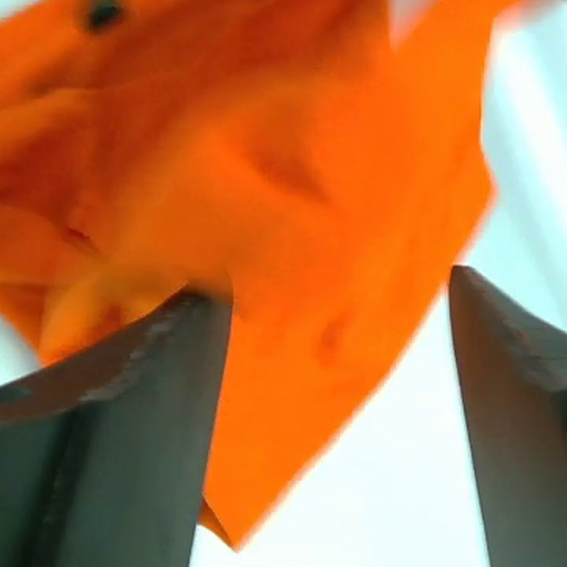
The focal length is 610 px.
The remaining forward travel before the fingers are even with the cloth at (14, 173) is 4.6 cm.
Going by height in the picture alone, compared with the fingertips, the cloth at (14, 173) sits higher.
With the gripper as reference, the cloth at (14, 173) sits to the left.
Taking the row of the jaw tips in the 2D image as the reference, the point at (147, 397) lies below it.
